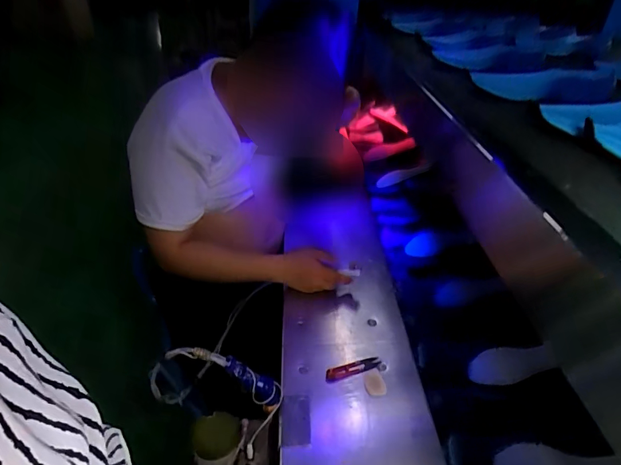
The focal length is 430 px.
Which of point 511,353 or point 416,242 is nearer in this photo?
point 511,353

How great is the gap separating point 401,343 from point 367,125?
4.484 feet

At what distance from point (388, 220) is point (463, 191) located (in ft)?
0.75

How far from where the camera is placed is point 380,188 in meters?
1.50

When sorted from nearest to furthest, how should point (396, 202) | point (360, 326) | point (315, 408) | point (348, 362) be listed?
point (315, 408) < point (348, 362) < point (360, 326) < point (396, 202)

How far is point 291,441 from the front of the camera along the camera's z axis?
62.9cm

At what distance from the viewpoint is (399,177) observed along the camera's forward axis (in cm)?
152.4

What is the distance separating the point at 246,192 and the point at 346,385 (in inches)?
18.49

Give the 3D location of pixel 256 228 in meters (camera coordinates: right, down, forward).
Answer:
(-0.134, -0.011, 1.073)

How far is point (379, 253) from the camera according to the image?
1235 mm

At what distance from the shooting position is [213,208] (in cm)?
97.9

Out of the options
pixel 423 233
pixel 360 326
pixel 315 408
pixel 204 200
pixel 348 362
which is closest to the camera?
pixel 315 408

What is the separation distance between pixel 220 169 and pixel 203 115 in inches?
4.53

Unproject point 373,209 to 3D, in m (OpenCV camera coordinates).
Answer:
(0.194, -0.069, 1.316)

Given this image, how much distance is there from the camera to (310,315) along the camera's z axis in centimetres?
87.5

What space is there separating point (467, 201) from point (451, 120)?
21.5 centimetres

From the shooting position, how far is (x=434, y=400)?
0.75m

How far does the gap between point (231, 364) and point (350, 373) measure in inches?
9.35

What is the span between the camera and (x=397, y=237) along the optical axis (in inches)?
48.53

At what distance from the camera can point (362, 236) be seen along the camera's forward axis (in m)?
1.32

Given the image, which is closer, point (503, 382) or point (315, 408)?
point (315, 408)

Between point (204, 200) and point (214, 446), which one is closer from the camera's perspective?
point (214, 446)

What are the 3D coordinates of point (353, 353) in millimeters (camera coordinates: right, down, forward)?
(80, 223, 793)
